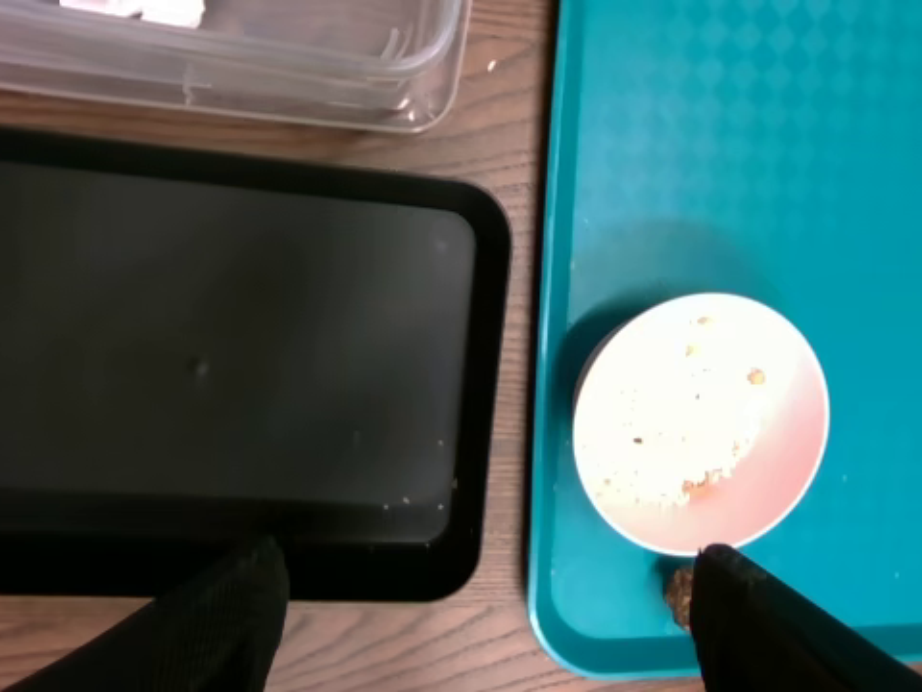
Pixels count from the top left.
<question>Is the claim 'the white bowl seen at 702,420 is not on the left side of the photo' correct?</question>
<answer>Yes.</answer>
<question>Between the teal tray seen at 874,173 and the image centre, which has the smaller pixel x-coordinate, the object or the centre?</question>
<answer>The centre.</answer>
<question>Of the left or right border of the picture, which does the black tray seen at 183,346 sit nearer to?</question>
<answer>Left.</answer>
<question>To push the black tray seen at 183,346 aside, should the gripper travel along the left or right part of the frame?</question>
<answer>Left.</answer>
